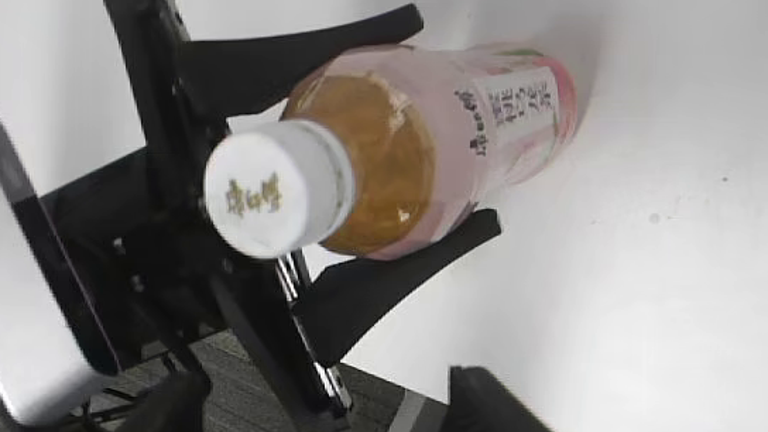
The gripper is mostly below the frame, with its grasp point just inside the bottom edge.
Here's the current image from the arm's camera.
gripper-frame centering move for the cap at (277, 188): Left 1.0 cm; up 2.6 cm.
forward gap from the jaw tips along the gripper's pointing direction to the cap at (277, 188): 5.6 cm.
